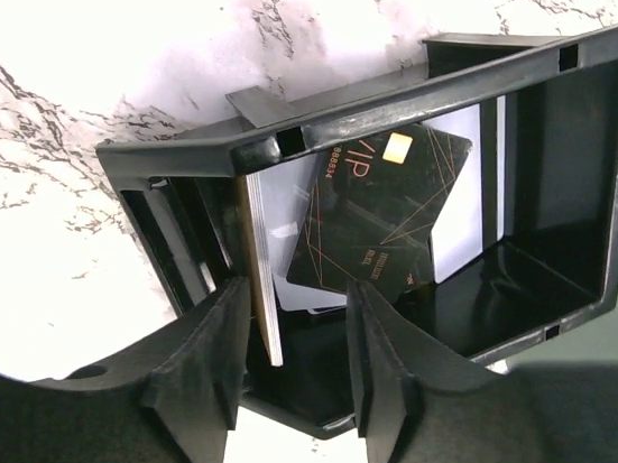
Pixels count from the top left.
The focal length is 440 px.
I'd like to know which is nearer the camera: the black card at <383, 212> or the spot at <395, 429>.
the spot at <395, 429>
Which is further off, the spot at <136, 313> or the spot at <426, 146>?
the spot at <136, 313>
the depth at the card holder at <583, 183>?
17.4 centimeters
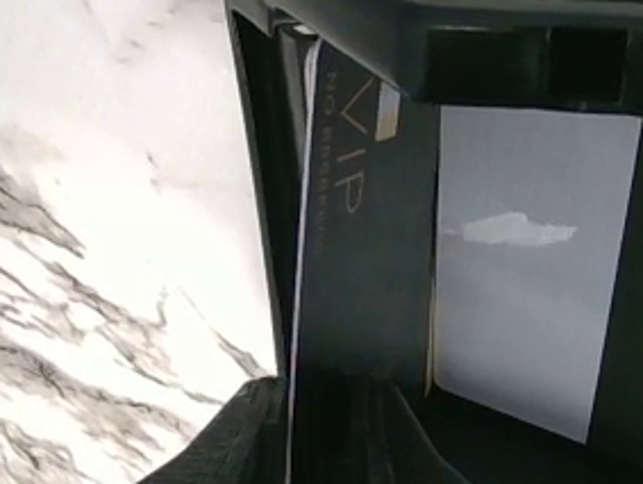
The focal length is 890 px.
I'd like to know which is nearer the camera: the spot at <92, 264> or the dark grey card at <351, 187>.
the dark grey card at <351, 187>
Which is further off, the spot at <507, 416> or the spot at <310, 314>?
the spot at <507, 416>
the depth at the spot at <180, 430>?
24.9 centimeters
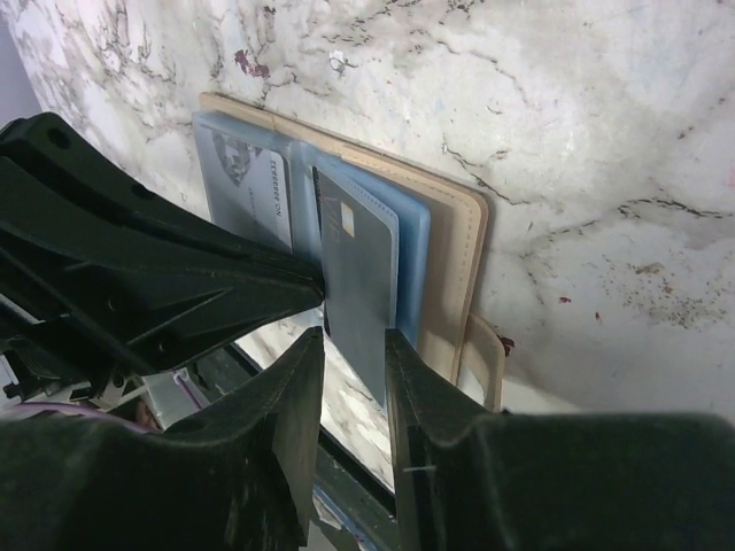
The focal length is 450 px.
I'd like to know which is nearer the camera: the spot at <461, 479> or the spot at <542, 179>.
the spot at <461, 479>
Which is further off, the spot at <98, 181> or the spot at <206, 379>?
the spot at <206, 379>
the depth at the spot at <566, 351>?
12.5 centimeters
